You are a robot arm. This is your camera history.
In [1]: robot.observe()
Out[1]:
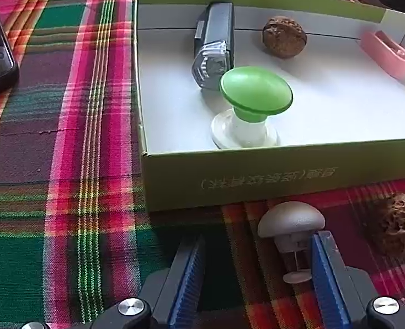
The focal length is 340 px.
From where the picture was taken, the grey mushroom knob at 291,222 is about 12 cm away.
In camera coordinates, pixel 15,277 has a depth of 11 cm.
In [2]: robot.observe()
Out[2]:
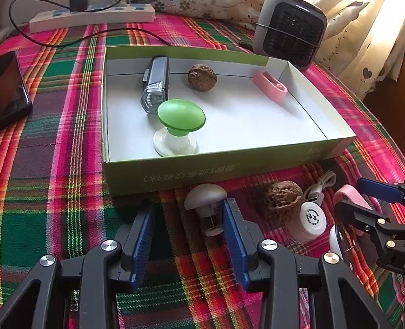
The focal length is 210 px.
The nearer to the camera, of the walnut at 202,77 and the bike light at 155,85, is the bike light.
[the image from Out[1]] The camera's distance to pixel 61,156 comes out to 15 cm.
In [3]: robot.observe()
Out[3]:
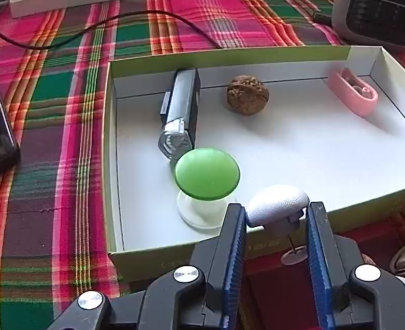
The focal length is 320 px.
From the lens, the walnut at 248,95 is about 22 cm away.
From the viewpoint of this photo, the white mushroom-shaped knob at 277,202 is 11 cm away.
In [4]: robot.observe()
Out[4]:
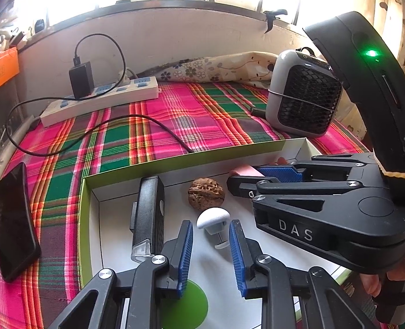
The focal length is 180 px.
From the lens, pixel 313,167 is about 13 cm away.
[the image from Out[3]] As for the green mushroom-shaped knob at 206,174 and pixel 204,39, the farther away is pixel 204,39.
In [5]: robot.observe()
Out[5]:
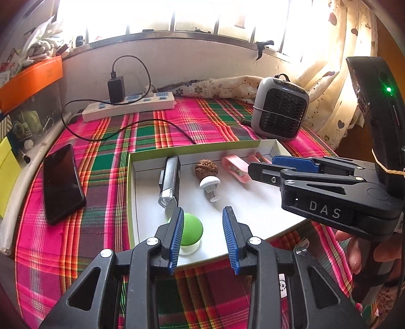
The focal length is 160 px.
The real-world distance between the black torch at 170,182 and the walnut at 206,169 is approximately 5 cm.
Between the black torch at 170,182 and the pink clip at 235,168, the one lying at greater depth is the pink clip.
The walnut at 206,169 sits 20 cm from the camera.
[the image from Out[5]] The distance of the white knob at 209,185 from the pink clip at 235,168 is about 5 cm.
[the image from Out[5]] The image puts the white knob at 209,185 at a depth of 19 cm.
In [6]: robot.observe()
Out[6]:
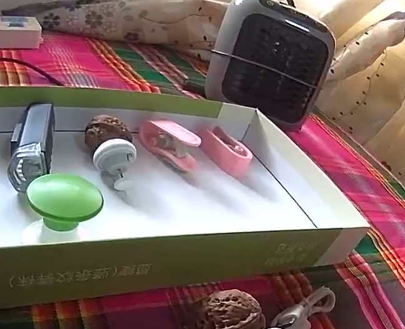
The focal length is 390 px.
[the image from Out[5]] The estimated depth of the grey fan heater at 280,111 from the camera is 27 cm.
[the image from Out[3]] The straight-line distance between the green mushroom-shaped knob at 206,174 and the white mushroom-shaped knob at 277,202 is 5 cm.
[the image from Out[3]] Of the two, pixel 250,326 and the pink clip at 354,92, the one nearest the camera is pixel 250,326.
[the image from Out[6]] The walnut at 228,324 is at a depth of 14 cm.
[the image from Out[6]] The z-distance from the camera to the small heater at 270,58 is 38 cm.
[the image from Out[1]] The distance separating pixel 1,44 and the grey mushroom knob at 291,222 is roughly 21 cm.
